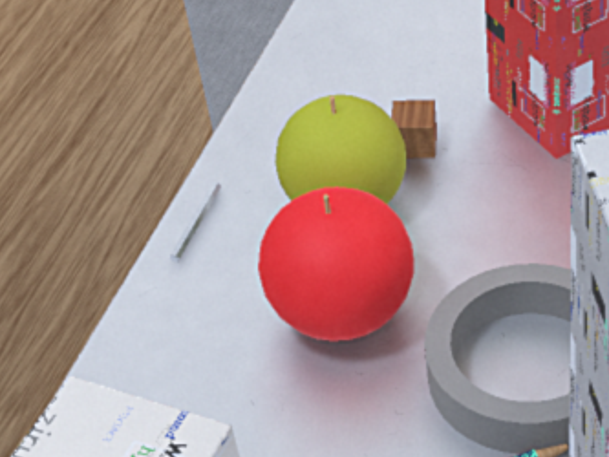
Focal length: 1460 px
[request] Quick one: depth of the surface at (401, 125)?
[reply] roughly 81.5 cm
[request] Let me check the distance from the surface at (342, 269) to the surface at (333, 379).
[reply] roughly 6.3 cm
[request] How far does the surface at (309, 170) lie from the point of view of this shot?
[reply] roughly 75.9 cm
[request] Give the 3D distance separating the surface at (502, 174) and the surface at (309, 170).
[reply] roughly 11.9 cm
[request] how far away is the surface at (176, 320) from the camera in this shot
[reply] roughly 76.4 cm
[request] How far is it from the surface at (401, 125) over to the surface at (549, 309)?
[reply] roughly 14.7 cm
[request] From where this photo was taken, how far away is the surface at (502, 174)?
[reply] roughly 81.2 cm
